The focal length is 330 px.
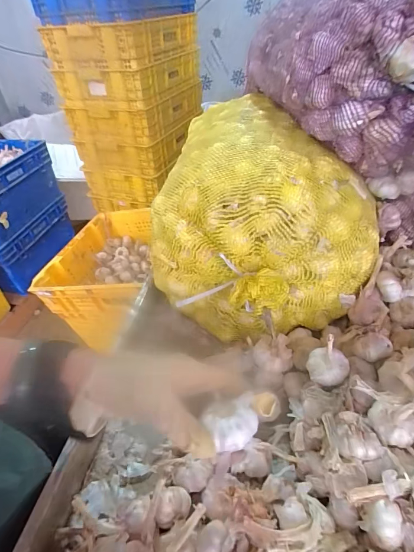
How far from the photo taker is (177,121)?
4.930ft

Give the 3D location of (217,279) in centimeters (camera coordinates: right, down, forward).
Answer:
(1.6, 0.5, 47.1)

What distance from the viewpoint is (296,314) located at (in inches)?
18.85

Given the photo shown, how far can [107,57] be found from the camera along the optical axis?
1.241 metres

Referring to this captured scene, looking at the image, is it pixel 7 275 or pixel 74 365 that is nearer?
pixel 74 365

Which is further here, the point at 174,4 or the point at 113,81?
the point at 174,4

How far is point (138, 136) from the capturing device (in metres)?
1.301

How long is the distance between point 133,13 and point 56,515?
1.491 metres

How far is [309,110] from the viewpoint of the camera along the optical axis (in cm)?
46.0

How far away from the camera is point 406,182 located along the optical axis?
0.497 metres

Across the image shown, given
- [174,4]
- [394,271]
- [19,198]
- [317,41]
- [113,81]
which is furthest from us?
[19,198]

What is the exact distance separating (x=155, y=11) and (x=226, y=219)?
4.340 feet

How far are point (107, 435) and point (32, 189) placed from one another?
1.618 metres

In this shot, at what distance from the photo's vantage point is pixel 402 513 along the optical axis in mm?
292

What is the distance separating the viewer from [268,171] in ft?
1.415

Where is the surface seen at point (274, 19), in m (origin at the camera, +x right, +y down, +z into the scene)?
(0.116, -0.445, 0.572)

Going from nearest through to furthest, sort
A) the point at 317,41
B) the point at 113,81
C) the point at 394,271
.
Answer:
the point at 317,41, the point at 394,271, the point at 113,81

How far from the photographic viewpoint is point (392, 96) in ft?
1.286

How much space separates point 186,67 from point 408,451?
1692 millimetres

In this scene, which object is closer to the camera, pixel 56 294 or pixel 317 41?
pixel 317 41

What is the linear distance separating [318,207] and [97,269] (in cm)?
80.9

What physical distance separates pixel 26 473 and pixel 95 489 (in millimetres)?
90

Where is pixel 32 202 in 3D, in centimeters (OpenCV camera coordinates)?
(-89.1, -37.5, 168.0)
